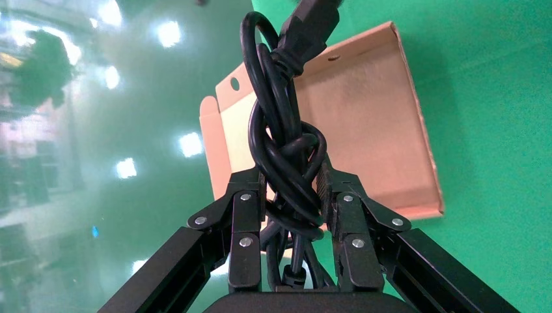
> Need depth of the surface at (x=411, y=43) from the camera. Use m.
0.330 m.
